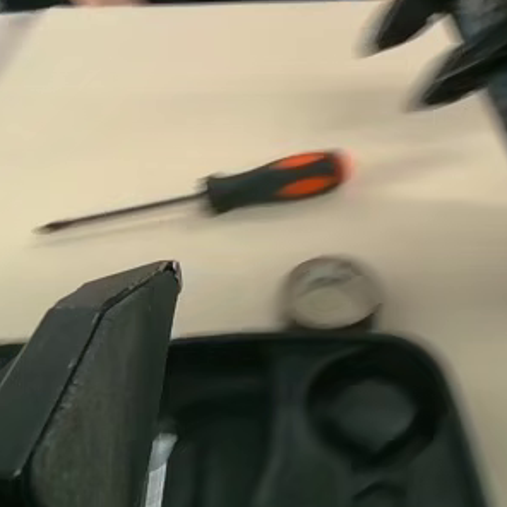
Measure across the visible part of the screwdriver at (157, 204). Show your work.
Actual span ≈ 18.6 cm
Edges: (36, 229), (347, 167)
Span in the image = √((347 − 36)² + (229 − 167)²) = 317 px
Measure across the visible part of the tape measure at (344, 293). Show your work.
Actual span ≈ 4.9 cm
Edges: (283, 293), (381, 293)
Span in the image = 381 − 283 = 98 px
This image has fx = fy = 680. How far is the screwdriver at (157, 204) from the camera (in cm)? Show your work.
Distance = focal length × actual span ÷ span in the image = 680 × 18.6 ÷ 317 = 39.9 cm
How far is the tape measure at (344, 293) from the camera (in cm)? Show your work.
Distance = focal length × actual span ÷ span in the image = 680 × 4.9 ÷ 98 = 34.0 cm
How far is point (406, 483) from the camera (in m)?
0.25
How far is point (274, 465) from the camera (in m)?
0.25
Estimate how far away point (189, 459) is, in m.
0.26
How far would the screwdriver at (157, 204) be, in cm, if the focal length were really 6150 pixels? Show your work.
Distance = focal length × actual span ÷ span in the image = 6150 × 18.6 ÷ 317 = 360.9 cm
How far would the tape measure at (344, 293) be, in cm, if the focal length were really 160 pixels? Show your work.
Distance = focal length × actual span ÷ span in the image = 160 × 4.9 ÷ 98 = 8.0 cm
